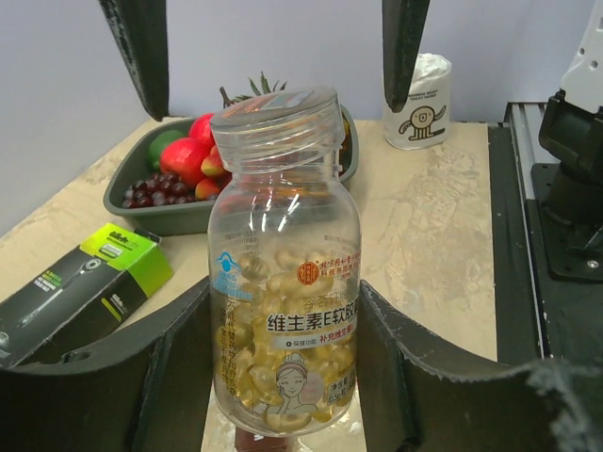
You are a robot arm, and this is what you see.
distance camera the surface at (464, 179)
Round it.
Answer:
About 51 cm from the camera.
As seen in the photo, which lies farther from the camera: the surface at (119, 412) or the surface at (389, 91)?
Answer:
The surface at (389, 91) sits farther back.
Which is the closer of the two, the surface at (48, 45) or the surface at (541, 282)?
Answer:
The surface at (541, 282).
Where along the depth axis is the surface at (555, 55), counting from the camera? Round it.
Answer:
Its depth is about 57 cm.
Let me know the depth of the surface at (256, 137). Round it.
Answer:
10 cm.
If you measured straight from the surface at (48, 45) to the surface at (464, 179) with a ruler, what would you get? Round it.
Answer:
Looks like 70 cm.
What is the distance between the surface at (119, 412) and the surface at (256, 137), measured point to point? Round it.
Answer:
Roughly 7 cm in a straight line.
